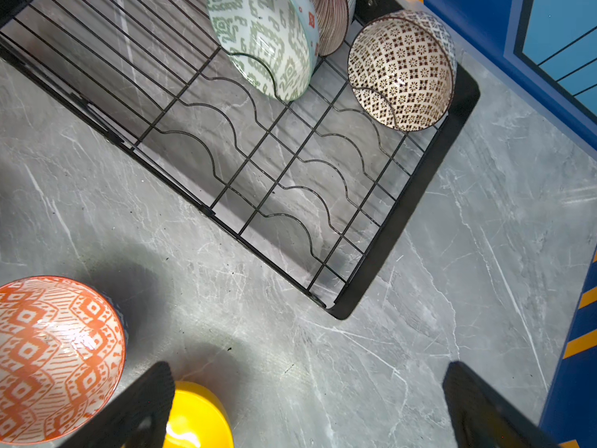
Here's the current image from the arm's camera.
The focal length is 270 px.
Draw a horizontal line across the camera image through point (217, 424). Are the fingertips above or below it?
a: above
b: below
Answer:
a
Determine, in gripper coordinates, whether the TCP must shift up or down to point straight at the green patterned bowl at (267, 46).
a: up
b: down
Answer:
a
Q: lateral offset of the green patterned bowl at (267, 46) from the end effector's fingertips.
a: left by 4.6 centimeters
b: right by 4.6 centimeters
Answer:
a
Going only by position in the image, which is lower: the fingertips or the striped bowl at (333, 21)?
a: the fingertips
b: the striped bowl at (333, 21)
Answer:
a
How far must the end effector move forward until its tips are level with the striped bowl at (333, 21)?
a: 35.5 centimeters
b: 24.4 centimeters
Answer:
b
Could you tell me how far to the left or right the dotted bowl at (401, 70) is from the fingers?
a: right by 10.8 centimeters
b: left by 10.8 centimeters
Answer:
a
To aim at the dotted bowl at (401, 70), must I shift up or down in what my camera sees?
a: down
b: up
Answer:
b
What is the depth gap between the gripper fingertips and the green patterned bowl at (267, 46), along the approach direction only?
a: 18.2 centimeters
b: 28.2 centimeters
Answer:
b
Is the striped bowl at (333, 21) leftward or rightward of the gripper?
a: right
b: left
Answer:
a
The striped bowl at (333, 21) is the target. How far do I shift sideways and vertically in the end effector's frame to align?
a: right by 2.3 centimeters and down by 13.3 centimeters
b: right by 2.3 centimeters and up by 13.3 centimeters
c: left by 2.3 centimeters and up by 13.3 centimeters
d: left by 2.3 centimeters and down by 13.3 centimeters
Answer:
b
